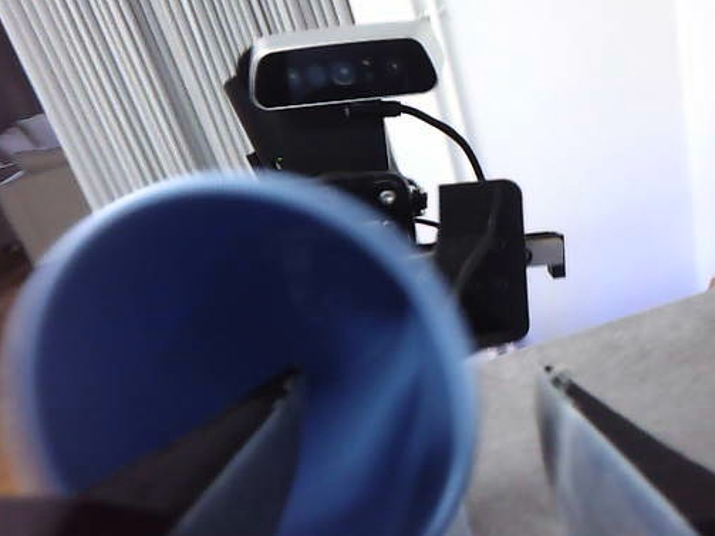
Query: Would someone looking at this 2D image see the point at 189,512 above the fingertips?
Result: No
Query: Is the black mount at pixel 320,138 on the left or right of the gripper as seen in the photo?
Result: Left
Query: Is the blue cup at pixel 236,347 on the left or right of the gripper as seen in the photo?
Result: Left
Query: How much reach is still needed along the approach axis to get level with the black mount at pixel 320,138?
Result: Approx. 14.4 centimetres
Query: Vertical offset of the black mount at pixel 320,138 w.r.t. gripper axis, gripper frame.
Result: Up by 2.4 centimetres
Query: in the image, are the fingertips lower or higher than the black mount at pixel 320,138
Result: Lower
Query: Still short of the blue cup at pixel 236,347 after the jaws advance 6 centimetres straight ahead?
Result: No
